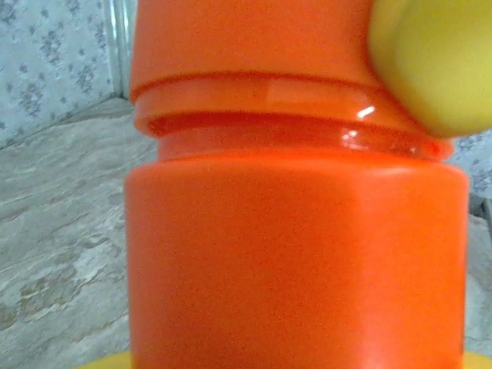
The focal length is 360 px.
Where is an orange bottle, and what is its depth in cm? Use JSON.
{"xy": [298, 301], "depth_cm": 4.5}
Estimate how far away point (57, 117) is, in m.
0.594
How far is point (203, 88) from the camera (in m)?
0.048
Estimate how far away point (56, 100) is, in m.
0.580
